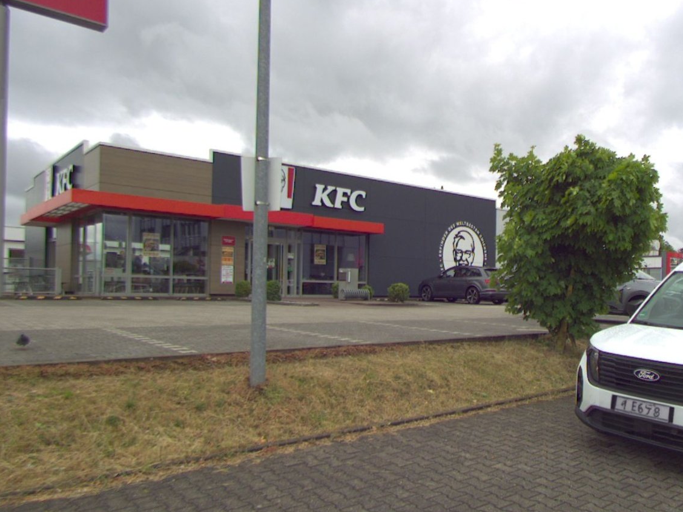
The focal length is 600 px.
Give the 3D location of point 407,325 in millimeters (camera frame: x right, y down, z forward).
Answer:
(1269, 1284, 11341)

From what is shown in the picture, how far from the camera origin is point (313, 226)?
27.3 m

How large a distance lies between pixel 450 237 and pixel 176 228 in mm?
14616

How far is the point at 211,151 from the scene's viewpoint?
2468cm

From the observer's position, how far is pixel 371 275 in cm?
2903

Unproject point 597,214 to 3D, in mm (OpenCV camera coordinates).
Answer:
(3301, -520, 7427)

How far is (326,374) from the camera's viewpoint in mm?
6387

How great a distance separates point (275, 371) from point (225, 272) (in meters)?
19.1

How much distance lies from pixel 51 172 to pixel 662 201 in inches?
1052

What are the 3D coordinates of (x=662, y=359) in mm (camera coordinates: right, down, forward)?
(2505, 771, 4402)

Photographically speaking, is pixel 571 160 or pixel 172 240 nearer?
pixel 571 160

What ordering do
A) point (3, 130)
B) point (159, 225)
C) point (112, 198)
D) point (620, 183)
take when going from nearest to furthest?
point (620, 183), point (3, 130), point (112, 198), point (159, 225)

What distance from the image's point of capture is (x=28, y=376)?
524cm

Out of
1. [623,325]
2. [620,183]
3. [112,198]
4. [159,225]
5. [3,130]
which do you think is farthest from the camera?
[159,225]

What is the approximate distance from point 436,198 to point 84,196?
56.2 feet

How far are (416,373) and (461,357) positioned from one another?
100 centimetres

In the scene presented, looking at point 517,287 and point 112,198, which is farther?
point 112,198

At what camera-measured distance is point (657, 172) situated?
7528 mm

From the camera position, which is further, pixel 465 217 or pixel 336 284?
pixel 465 217

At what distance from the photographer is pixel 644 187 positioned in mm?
7728

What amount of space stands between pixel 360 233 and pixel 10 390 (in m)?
25.3

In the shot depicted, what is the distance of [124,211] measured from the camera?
22892 millimetres

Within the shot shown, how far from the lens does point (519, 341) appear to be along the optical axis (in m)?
8.81
